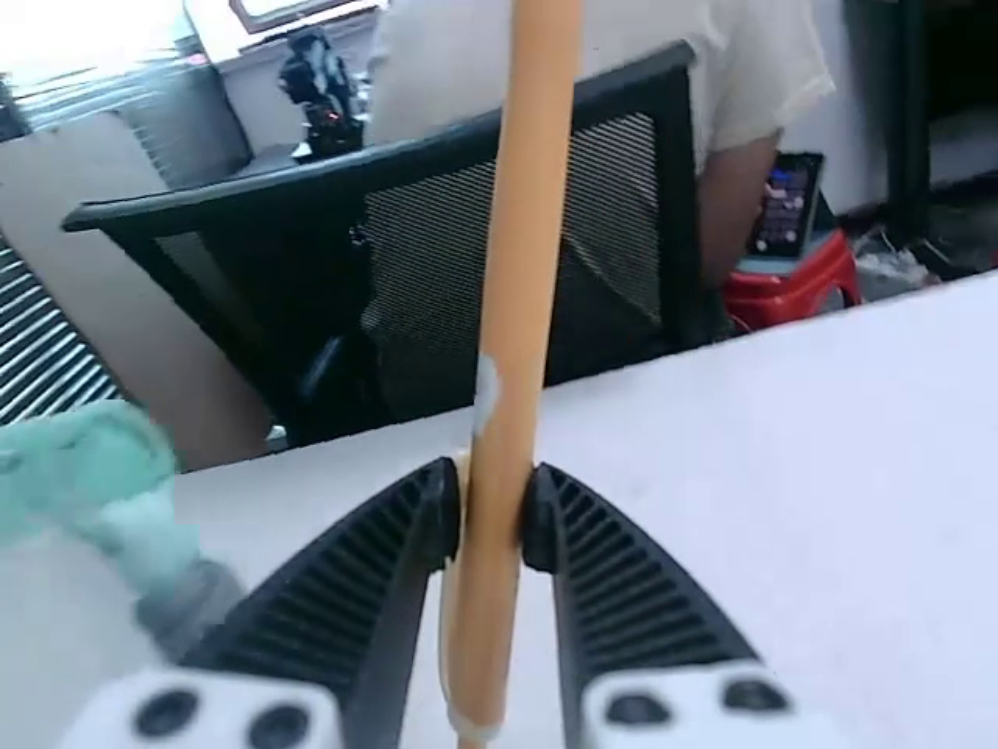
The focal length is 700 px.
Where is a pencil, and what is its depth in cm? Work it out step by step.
Position in the image: (507, 344)
Endpoints: (479, 369), (543, 377)
Size in the image = sqrt((543 - 479)^2 + (377 - 369)^2) = 64 px
Physical size: about 1.2 cm
Depth = focal length * physical size / size in the image = 700 * 1.2 / 64 = 13.1 cm
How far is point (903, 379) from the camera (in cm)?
42.5
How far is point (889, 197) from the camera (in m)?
2.020
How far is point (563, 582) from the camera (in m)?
0.104
